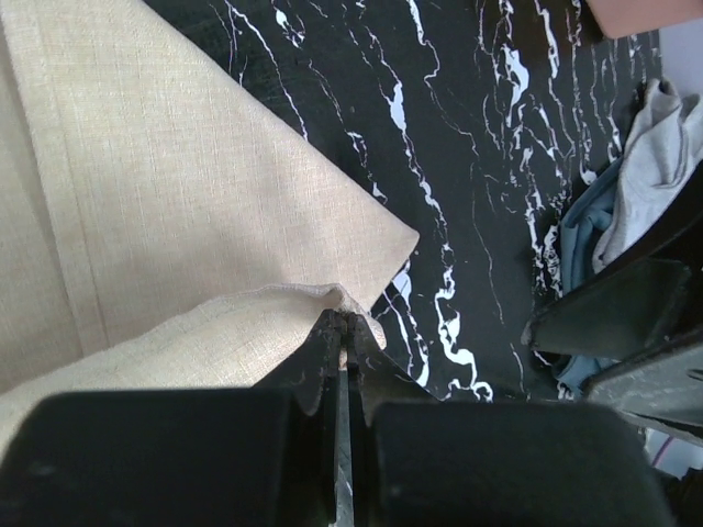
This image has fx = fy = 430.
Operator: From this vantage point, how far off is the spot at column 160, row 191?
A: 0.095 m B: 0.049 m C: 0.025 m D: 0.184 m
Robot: D
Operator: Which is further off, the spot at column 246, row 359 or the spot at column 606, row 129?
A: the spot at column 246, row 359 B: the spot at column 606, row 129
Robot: B
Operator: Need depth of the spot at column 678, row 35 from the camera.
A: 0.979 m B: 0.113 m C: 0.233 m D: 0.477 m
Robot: D
